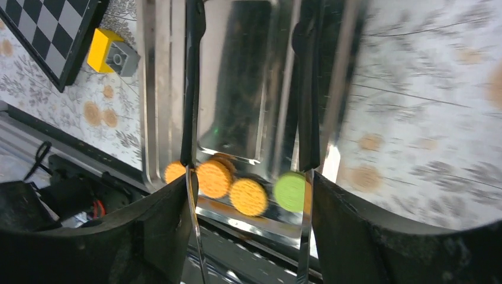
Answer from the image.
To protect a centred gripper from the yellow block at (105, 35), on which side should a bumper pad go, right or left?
left
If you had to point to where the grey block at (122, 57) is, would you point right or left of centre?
left
